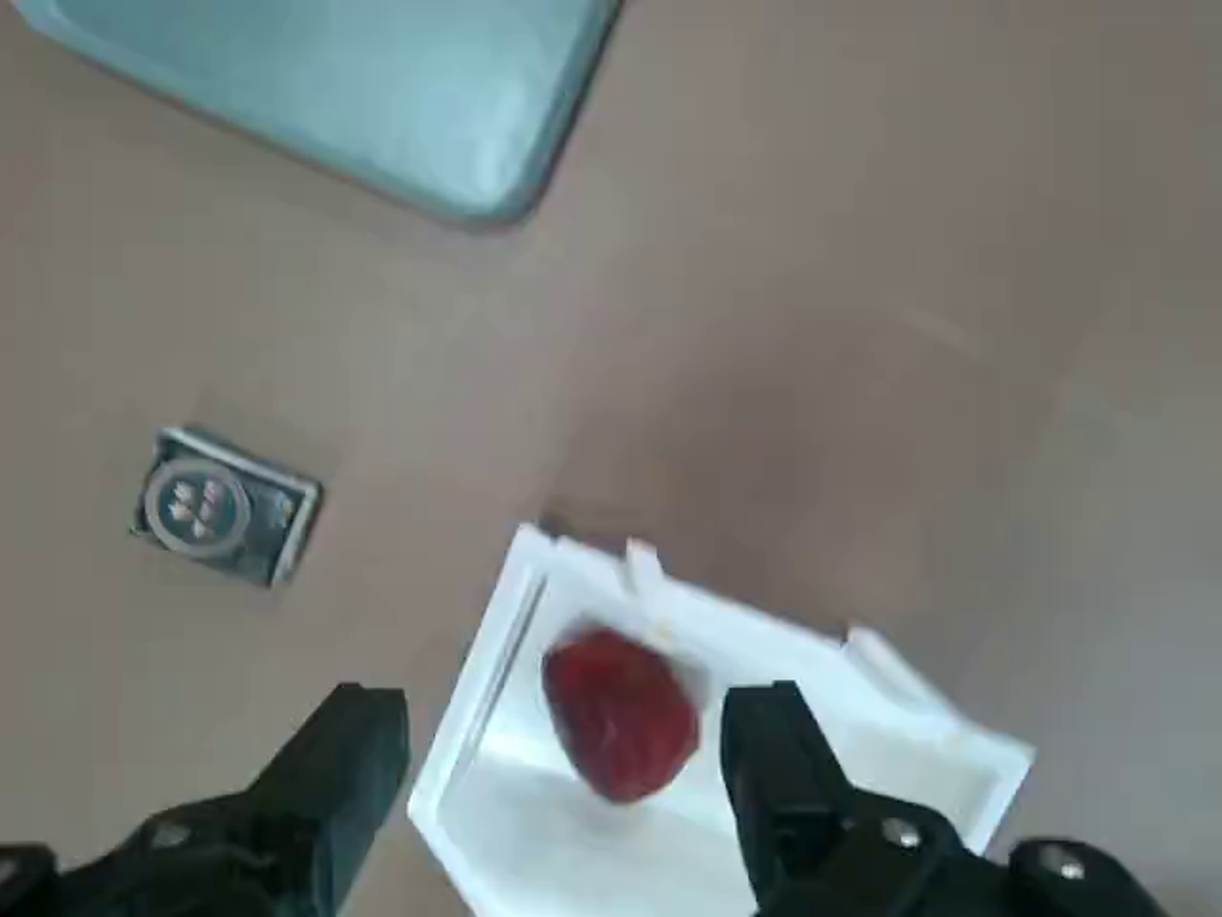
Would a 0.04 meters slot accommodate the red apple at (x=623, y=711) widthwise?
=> No
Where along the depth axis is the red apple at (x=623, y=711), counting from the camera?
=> 336 millimeters
